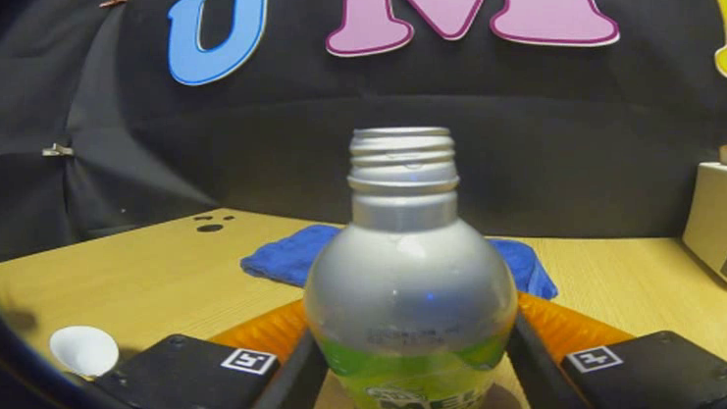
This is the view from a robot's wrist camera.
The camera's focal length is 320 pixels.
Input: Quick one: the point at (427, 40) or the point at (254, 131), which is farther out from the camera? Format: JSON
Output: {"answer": "point at (254, 131)"}
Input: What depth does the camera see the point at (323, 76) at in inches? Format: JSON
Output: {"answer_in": 18.3}
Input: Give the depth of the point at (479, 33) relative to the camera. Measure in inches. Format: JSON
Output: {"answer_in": 13.7}
